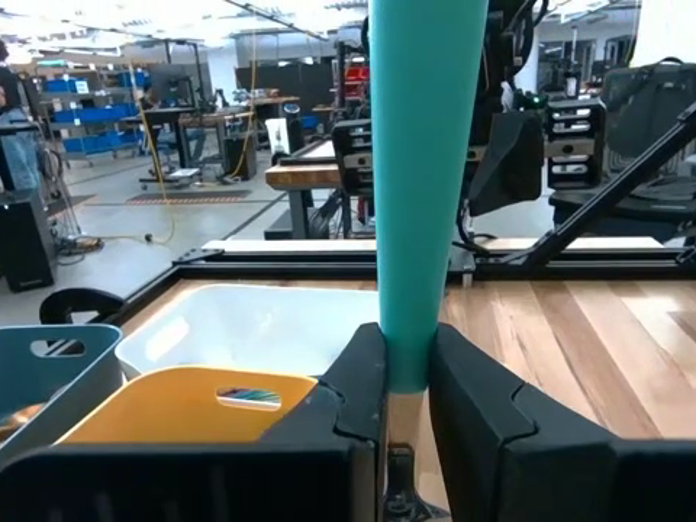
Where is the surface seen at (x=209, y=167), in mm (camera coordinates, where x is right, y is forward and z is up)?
(-1591, 5494, 1078)

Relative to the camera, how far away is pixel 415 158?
70mm

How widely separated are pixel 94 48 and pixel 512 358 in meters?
5.697

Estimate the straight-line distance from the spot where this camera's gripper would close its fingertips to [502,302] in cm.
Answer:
49.0

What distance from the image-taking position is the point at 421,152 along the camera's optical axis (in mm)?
69

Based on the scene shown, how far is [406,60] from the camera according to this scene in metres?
0.061

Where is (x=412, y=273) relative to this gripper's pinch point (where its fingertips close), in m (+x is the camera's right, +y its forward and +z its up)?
(-0.003, -0.025, 0.018)

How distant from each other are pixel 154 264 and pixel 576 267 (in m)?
3.130

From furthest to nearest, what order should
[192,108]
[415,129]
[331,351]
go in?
1. [192,108]
2. [331,351]
3. [415,129]

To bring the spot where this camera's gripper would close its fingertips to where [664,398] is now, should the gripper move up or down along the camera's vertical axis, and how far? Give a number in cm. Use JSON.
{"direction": "down", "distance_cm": 9.5}

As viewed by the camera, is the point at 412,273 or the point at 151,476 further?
the point at 412,273

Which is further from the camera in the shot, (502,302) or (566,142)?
(502,302)

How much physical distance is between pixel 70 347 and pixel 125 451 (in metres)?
0.439

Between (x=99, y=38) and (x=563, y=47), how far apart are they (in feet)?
14.940

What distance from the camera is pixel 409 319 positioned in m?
0.091

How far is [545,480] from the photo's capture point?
2.00 inches

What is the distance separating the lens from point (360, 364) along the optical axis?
0.265ft

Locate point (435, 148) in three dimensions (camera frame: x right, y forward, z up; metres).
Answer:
(0.013, 0.069, 0.016)

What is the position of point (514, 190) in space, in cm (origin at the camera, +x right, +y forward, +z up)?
(10.4, 29.0, 4.4)

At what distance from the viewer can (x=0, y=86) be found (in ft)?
11.787

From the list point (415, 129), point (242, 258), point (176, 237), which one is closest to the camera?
point (415, 129)

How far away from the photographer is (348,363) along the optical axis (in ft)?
0.268

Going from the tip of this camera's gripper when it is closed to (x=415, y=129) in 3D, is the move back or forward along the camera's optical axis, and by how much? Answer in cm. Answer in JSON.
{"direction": "back", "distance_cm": 4.2}

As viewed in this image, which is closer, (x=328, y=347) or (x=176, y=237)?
(x=328, y=347)

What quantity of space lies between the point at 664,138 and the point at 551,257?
0.194 m

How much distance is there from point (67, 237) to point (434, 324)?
4289 mm

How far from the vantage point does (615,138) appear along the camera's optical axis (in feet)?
7.079
